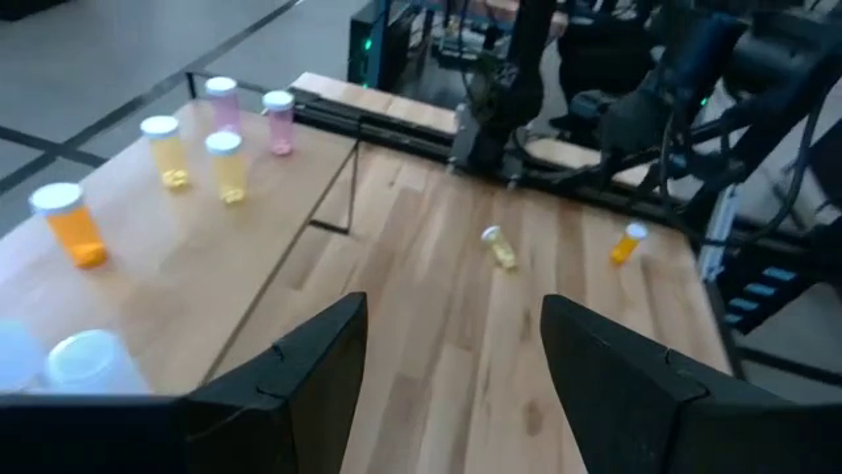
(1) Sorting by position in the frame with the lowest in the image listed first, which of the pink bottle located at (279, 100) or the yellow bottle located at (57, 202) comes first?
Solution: the yellow bottle
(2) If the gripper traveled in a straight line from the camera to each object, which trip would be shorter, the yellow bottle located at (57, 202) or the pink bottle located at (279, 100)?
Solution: the yellow bottle
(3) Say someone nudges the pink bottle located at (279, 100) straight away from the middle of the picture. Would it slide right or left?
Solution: left
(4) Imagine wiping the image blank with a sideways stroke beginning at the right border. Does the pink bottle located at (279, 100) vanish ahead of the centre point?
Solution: no
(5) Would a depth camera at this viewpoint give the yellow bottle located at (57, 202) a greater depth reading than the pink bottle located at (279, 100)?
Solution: no
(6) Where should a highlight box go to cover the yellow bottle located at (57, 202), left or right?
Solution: left
